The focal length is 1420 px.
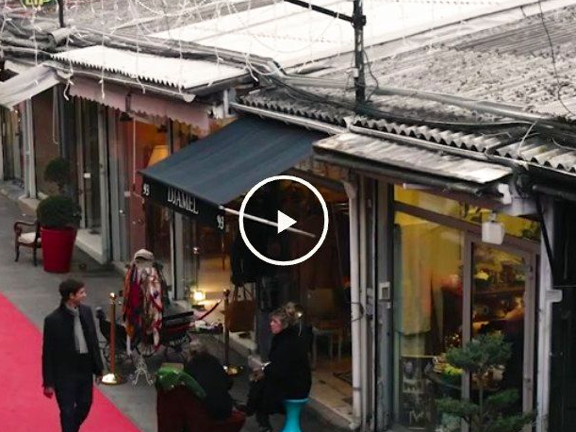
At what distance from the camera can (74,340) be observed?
13.8 meters

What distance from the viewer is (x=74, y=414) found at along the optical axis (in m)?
14.1

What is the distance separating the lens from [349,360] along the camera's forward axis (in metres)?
17.0

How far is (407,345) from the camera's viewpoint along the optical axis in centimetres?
1480

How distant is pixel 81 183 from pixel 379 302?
13426 millimetres

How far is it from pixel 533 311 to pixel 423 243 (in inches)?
83.7

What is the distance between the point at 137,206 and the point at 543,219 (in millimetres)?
12468

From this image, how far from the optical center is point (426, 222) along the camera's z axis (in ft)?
46.7

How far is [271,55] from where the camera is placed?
17.7m

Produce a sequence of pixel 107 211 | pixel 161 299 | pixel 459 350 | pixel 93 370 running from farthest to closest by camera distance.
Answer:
pixel 107 211 > pixel 161 299 > pixel 93 370 > pixel 459 350

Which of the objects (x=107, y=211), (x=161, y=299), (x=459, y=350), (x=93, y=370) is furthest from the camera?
(x=107, y=211)

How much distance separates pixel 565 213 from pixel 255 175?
4.21 metres

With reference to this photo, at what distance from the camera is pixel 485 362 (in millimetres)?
11673

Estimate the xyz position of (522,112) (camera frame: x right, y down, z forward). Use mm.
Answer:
(2016, -887, 12238)

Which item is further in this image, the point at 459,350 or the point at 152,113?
the point at 152,113

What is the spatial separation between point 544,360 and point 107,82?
10366mm

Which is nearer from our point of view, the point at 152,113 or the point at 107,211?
the point at 152,113

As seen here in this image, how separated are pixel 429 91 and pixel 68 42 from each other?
1166 centimetres

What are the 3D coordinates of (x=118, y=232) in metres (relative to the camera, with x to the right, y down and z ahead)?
(-2.85, 0.28, 23.93)

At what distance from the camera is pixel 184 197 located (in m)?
15.8

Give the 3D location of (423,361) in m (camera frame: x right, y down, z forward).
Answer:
(1.39, 1.49, 14.58)

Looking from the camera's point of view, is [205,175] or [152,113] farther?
[152,113]

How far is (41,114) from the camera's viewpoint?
97.7ft
